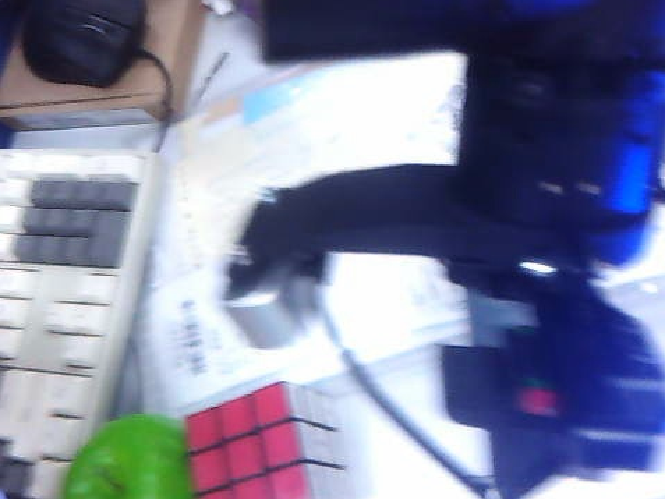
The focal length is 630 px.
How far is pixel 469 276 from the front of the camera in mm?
191

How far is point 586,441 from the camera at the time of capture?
15.8cm

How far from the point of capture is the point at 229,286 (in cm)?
21.4

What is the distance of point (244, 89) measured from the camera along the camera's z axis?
1.436 feet

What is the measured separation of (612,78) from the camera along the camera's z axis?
0.507 ft

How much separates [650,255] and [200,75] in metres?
0.32

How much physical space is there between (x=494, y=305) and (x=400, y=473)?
0.17m

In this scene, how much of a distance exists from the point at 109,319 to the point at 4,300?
7.6cm

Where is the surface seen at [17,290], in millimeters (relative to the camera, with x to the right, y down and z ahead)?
(-202, 26, 399)

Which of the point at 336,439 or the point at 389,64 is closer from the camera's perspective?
the point at 336,439

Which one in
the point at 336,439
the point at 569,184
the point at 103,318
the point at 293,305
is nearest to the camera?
the point at 569,184

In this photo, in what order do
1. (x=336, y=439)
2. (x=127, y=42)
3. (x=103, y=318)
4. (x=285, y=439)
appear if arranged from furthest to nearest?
(x=127, y=42), (x=103, y=318), (x=336, y=439), (x=285, y=439)

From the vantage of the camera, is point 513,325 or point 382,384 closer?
point 513,325

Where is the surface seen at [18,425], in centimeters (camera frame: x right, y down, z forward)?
(-18.4, 10.4, 36.6)

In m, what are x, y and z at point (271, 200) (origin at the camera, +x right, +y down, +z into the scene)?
(-0.021, -0.017, 0.215)

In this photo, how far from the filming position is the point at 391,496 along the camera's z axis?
321 millimetres

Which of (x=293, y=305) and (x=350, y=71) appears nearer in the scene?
(x=293, y=305)

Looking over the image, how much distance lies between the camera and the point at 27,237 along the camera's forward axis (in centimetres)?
40.7

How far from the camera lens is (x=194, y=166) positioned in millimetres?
427

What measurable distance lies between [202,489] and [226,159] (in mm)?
211

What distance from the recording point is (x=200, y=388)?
37.1 centimetres

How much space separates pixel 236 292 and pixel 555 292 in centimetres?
10.0
